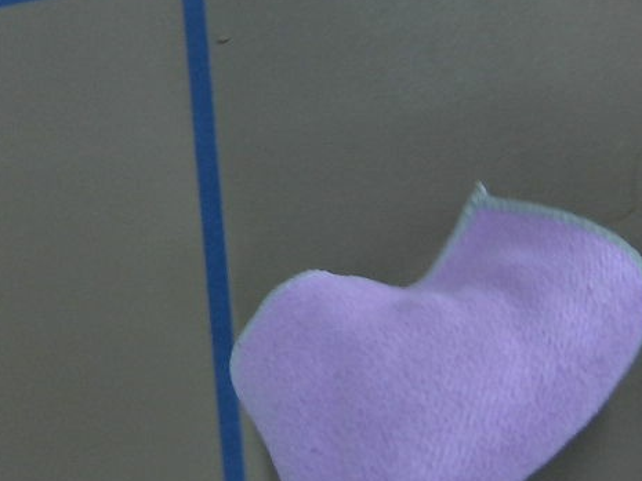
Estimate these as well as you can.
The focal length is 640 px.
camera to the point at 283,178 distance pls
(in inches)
Somewhere near 10.9 in.

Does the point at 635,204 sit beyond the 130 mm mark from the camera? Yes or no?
yes

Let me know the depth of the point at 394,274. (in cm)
I'd estimate 26.9 cm.

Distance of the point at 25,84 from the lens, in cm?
Its depth is about 30.0 cm.

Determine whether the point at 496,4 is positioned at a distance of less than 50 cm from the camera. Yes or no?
yes

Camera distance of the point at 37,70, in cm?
It's roughly 29.9 cm from the lens.

